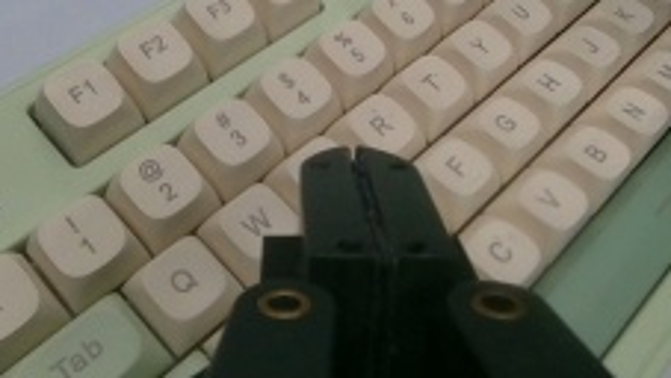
(1) Is the key at [87, 249] small enough across to fit a 4 cm opening? Write 1 for yes and 0 for no.
Solution: 1
(2) I'd like to know which is nearer the camera: the keyboard at [495, 25] or the key at [87, 249].
Solution: the key
